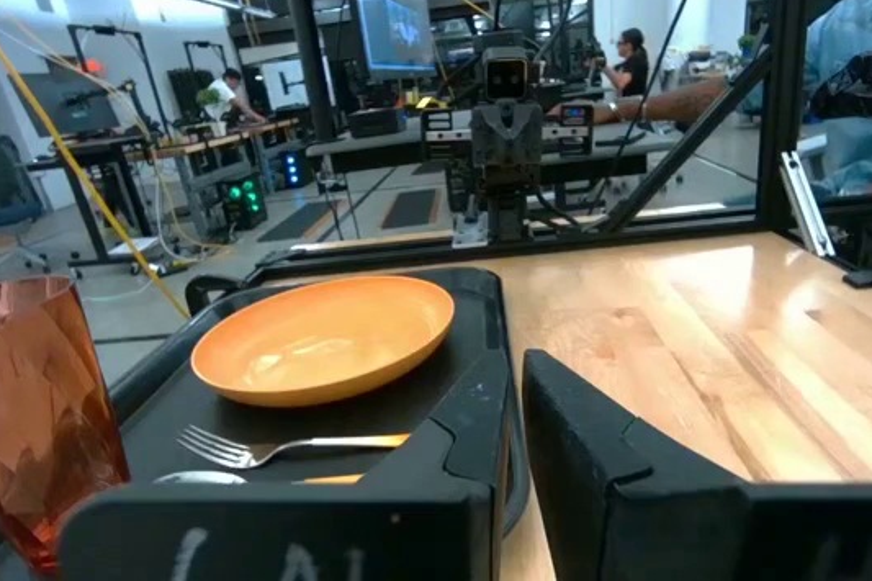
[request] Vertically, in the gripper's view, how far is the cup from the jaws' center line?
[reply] Down 123 millimetres
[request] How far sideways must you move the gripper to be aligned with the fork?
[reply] Left 182 millimetres
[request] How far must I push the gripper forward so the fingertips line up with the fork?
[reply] 238 millimetres
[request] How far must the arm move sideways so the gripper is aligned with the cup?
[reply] Left 251 millimetres
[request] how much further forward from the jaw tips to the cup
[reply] 145 millimetres
